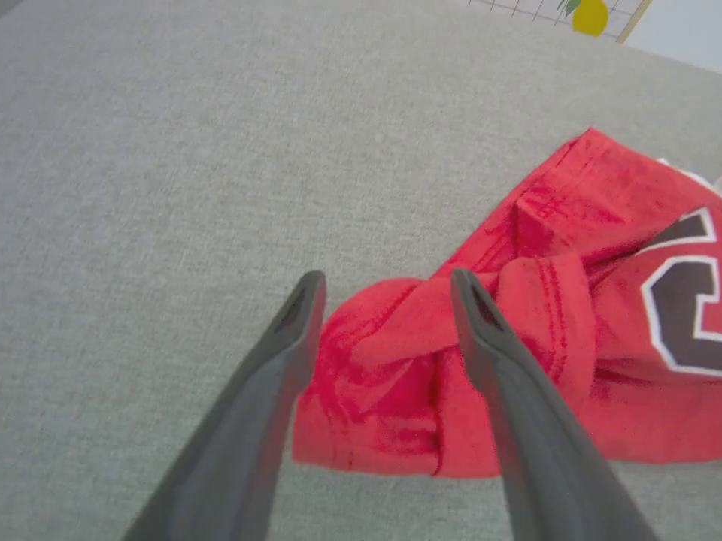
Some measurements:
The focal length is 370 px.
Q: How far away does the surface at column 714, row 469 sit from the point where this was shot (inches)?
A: 6.3 inches
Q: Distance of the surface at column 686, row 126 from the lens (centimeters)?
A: 27.4 centimeters
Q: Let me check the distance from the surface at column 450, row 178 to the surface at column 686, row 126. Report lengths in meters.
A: 0.229 meters
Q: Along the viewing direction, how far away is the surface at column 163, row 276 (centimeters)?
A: 16.8 centimeters
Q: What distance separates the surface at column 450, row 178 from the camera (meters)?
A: 0.209 meters
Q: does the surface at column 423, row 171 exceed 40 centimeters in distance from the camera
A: No
